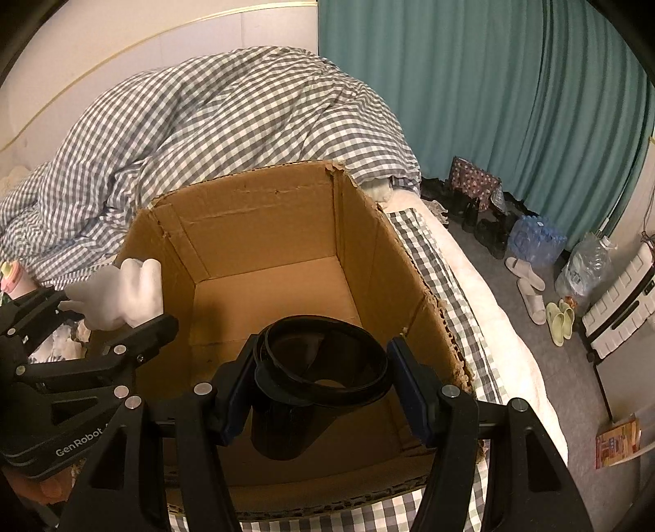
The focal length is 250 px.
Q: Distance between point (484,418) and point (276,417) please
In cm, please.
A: 7.7 centimetres.
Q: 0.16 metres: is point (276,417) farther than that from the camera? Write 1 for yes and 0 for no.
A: 0
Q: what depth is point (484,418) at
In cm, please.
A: 6.1 centimetres.
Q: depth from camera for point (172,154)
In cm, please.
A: 30.1 centimetres.
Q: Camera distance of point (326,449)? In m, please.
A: 0.192 metres.
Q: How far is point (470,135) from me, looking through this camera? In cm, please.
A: 129.0 centimetres.
